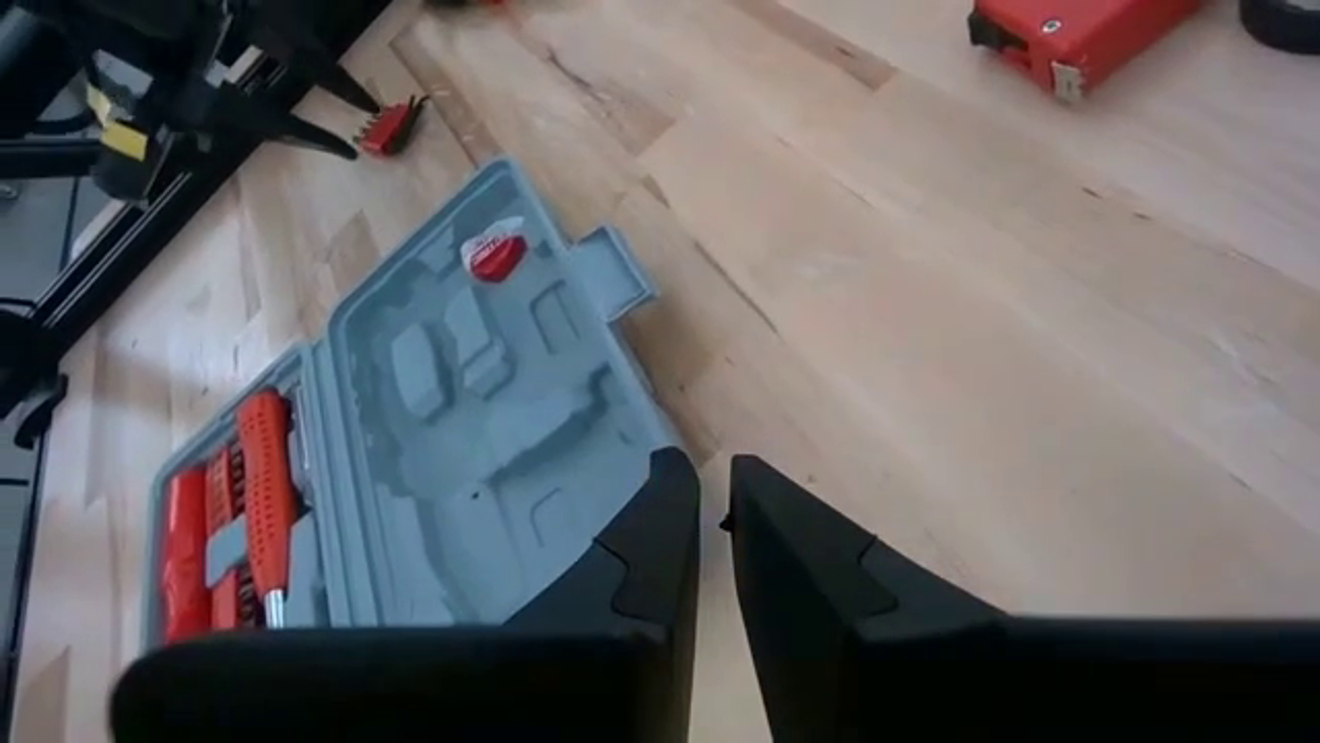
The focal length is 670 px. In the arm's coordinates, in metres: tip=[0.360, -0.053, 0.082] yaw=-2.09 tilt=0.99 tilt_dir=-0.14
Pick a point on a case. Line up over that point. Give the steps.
Case: pixel (483, 426)
Where the gripper would land: (860, 590)
Gap right in the picture ≈ -0.129 m
Gap up in the picture ≈ 0.072 m
Picture right, in the arm's axes = (cos(yaw), sin(yaw)) = (cos(-2.09), sin(-2.09)) = (-0.496, -0.868)
Picture up, in the arm's axes = (-sin(yaw), cos(yaw)) = (0.868, -0.496)
Move = gap right · picture right + gap up · picture up = -0.129 · (-0.496, -0.868) + 0.072 · (0.868, -0.496) = (0.126, 0.076) m
Goal = tip + move = (0.360, -0.053) + (0.126, 0.076) = (0.486, 0.023) m
Distance to move = √(0.126² + 0.076²) = 0.147 m
Already lined up (within 0.02 m)? 0.147 ≥ 0.02, so no
